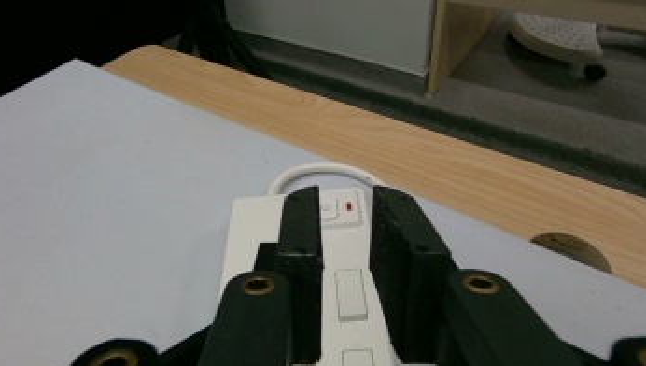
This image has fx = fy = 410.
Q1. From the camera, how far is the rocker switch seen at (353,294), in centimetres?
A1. Approximately 20.4 centimetres.

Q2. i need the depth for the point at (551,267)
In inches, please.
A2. The depth is 9.3 inches.

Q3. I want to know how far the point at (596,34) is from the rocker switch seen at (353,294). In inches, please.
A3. 75.7 inches

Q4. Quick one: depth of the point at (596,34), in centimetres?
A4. Roughly 165.9 centimetres.

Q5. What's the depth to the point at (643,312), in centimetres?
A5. Roughly 21.3 centimetres.

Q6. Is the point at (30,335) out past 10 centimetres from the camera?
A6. yes

